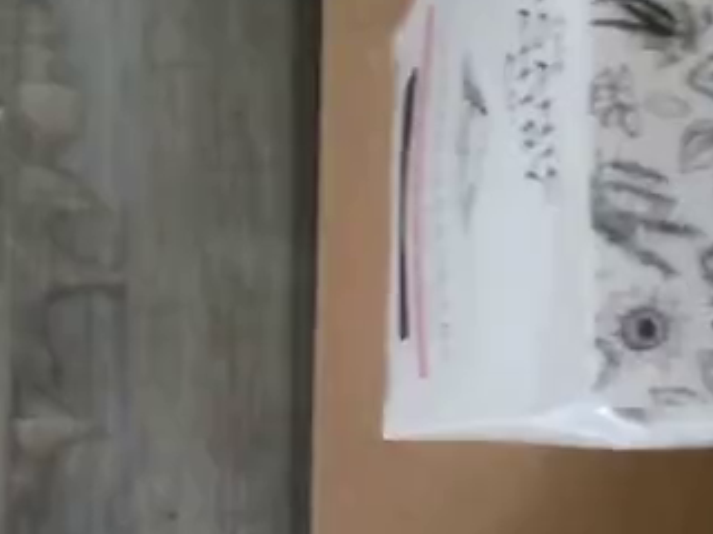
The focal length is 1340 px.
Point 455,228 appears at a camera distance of 28.9 centimetres.
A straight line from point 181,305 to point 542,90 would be 23.8 centimetres long.
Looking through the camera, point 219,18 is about 46.4 centimetres away.
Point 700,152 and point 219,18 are 28.2 centimetres apart.
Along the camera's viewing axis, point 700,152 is 20.9 centimetres out.
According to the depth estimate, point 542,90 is 23.0 centimetres from the camera.
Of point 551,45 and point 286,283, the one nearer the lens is point 551,45.
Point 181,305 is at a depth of 44.7 centimetres.
